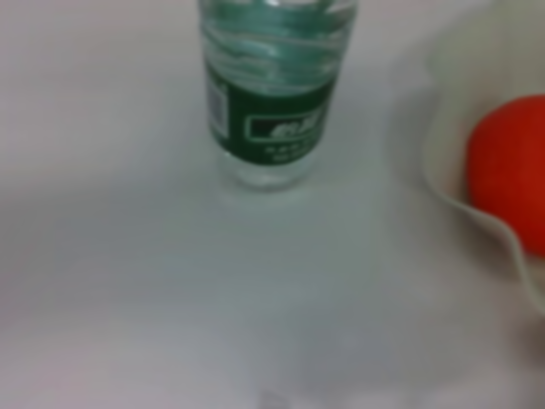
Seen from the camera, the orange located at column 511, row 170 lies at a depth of 237 millimeters.
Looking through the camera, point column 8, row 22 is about 310 millimeters away.
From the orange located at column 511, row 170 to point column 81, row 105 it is 224 millimeters.
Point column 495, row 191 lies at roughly 243 millimeters from the camera.
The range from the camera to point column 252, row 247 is 259 millimeters.
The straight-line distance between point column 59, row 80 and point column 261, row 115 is 145 millimeters.
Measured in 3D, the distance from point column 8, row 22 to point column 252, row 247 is 204 millimeters.
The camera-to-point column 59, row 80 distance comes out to 294 millimeters.
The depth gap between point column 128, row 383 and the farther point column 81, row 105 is 62 millimeters.
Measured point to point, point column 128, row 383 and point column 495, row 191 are 187 millimeters apart.
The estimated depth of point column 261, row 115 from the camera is 214 millimeters.
